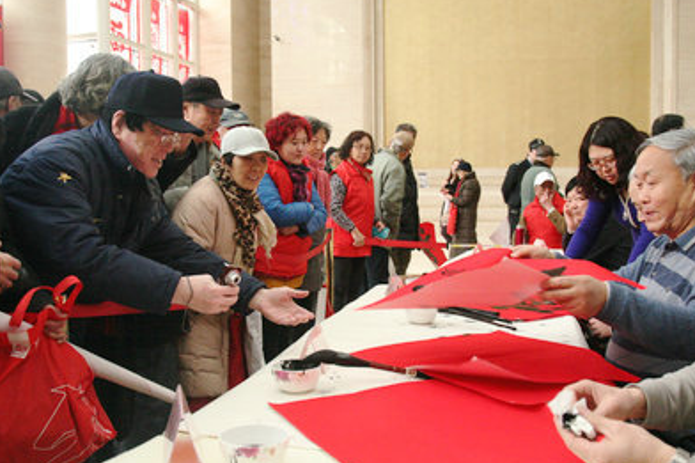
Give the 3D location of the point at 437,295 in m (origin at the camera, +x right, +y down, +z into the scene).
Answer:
(0.22, 0.16, 1.76)

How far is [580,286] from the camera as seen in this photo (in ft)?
6.16

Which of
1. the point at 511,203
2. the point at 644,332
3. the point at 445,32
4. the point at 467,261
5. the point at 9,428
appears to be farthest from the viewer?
the point at 445,32

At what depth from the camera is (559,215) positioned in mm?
5746

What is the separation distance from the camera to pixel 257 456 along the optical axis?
1.21 metres

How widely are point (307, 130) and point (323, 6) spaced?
7996 mm

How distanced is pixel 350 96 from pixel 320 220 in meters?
7.78

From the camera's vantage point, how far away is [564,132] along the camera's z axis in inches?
442

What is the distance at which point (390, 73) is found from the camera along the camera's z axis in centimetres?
1161

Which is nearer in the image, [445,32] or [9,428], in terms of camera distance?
[9,428]

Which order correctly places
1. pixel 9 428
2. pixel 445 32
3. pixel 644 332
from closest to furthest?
1. pixel 9 428
2. pixel 644 332
3. pixel 445 32

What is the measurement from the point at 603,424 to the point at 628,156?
2.26m

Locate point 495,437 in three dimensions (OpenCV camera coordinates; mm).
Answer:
(297, 414, 1414)

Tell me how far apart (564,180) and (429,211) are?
2.10 meters

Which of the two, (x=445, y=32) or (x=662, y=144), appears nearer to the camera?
(x=662, y=144)

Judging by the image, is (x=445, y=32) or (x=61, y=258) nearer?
(x=61, y=258)

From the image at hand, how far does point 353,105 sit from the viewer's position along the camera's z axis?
11.3 m

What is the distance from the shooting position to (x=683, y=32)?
407 inches

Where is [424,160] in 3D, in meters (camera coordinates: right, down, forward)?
(1.26, -1.16, 11.58)

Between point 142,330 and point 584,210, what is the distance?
2.31 metres

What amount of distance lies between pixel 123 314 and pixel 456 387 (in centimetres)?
126

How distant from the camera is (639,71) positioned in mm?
10893

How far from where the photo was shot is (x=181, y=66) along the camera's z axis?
495 inches
